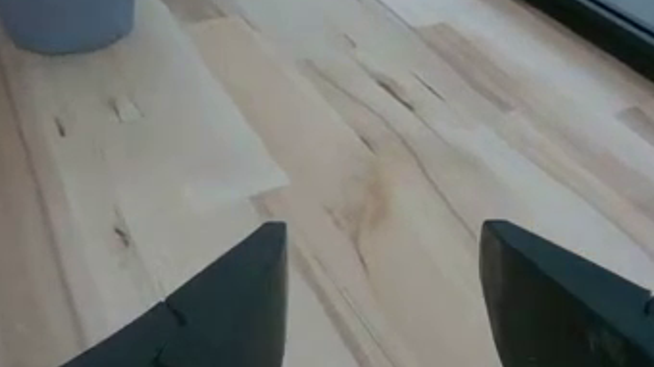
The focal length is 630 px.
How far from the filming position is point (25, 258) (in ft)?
0.772

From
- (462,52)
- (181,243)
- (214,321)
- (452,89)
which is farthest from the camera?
(462,52)

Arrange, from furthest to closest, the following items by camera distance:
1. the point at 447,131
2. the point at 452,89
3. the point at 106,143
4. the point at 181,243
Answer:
1. the point at 452,89
2. the point at 447,131
3. the point at 106,143
4. the point at 181,243

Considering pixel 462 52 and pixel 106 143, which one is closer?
pixel 106 143

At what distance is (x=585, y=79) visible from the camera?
35.3 centimetres

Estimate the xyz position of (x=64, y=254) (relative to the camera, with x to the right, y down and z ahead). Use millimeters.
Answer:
(-100, 27, 238)

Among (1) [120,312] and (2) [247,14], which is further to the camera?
(2) [247,14]

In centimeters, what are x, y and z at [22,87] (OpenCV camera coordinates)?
(-15.4, -4.9, 31.1)

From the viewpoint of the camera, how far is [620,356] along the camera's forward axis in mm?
66

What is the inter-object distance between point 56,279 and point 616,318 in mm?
207

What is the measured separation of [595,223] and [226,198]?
159 mm

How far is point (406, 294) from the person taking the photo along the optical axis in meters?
0.236

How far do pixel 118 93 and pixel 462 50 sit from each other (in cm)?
19.7

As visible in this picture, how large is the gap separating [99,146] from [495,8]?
0.888ft

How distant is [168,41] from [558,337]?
1.032 feet

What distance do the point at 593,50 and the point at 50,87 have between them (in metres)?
0.313

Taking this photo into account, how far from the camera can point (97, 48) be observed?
1.119 ft

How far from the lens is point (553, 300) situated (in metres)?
0.080

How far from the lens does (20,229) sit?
0.245 meters

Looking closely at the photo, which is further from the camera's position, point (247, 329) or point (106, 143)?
point (106, 143)

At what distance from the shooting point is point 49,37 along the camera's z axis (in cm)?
32.5

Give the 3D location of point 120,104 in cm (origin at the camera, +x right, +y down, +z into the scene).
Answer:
(-10.2, -3.9, 30.6)

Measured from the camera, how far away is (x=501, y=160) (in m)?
0.295
